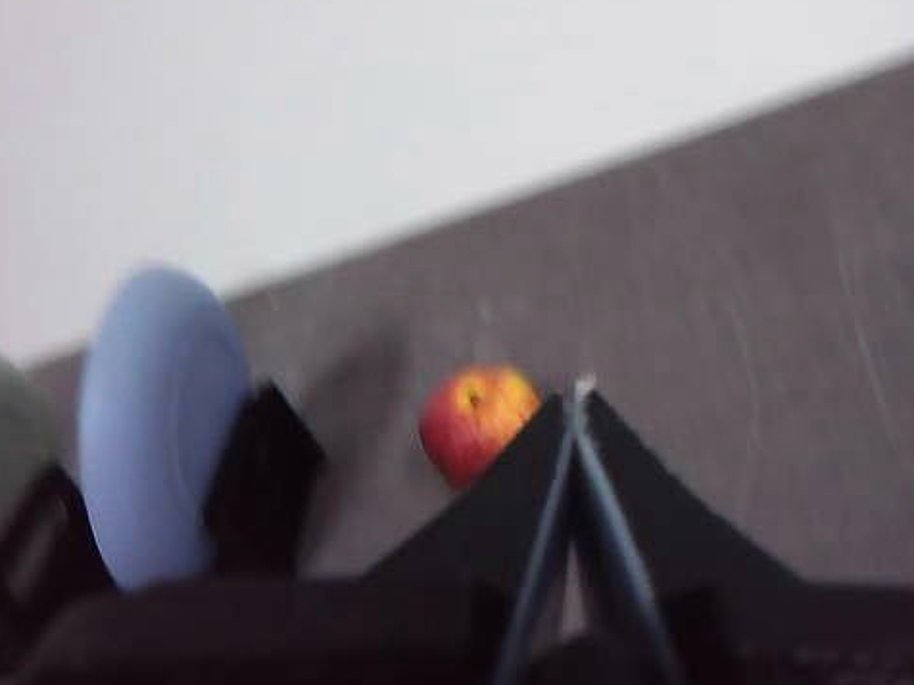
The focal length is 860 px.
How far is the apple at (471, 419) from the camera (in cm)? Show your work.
Actual size ≈ 7.1 cm
Edge pixels: (431, 460), (519, 371)
Apparent size = √((519 - 431)² + (460 - 371)²) = 125 px
Depth = focal length × actual size / apparent size = 860 × 7.1 / 125 = 48.8 cm
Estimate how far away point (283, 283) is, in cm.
86.8
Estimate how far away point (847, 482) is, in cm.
45.2
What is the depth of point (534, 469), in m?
0.102
